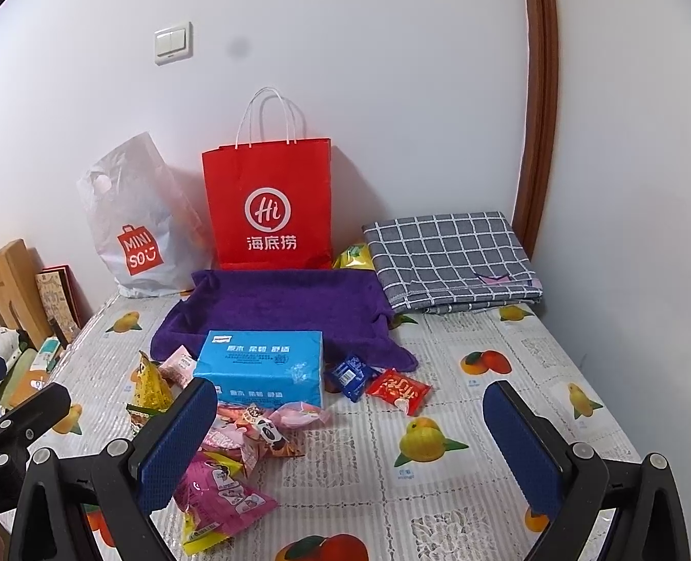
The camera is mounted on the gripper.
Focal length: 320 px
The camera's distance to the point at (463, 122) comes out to 23 in.
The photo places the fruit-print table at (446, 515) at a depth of 9 in.
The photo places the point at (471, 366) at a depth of 16 in.
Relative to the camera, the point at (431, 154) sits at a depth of 25 in.
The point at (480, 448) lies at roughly 12 in from the camera.
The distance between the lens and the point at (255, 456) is 11 in.
